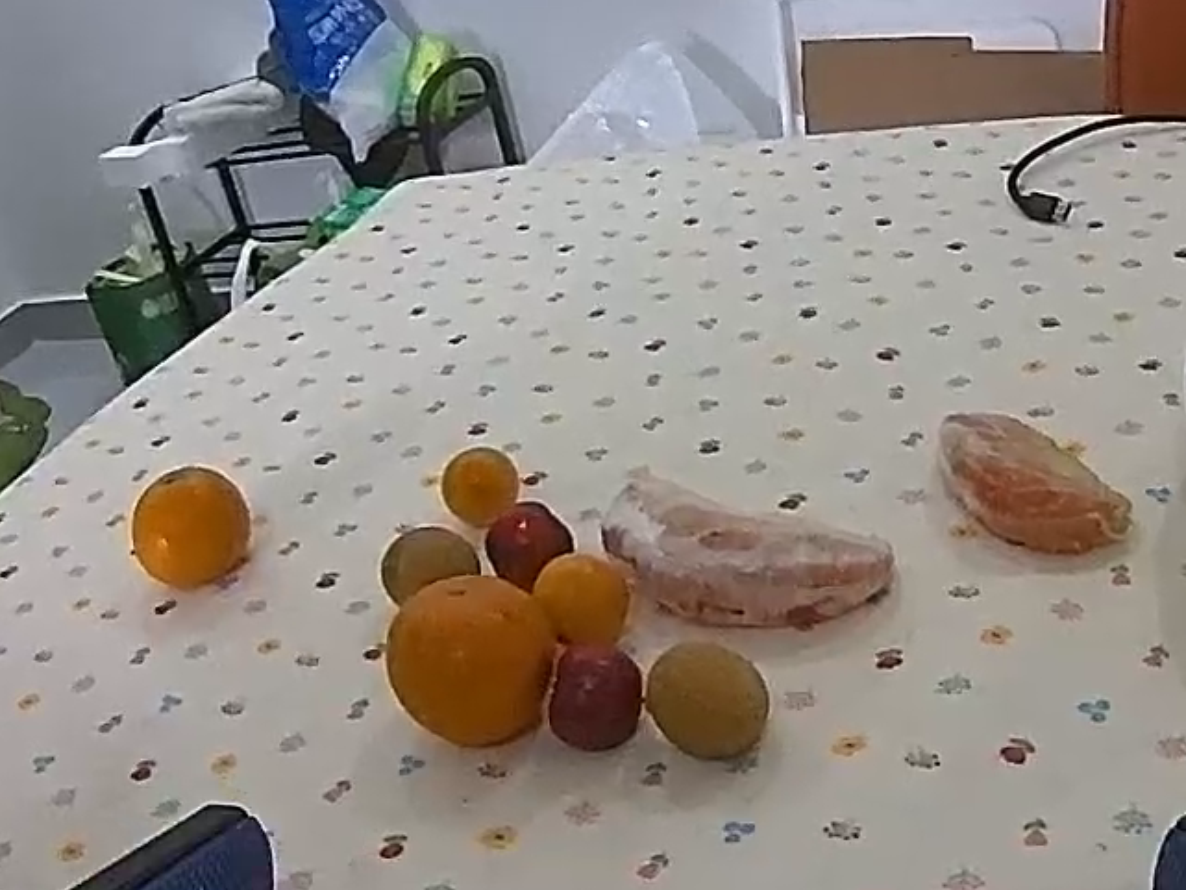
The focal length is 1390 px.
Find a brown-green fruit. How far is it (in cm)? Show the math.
Location: (702, 691)
Edges: (646, 700), (768, 700)
Apparent size = 768 - 646 = 122 px
True size ≈ 2.7 cm
Depth = focal length × true size / apparent size = 1390 × 2.7 / 122 = 30.8 cm
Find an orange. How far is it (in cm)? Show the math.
Location: (465, 641)
Edges: (470, 578), (470, 744)
Apparent size = 744 - 578 = 166 px
True size ≈ 4.0 cm
Depth = focal length × true size / apparent size = 1390 × 4.0 / 166 = 33.5 cm
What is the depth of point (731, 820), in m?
0.293
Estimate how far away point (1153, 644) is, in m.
0.314
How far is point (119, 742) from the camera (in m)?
0.358
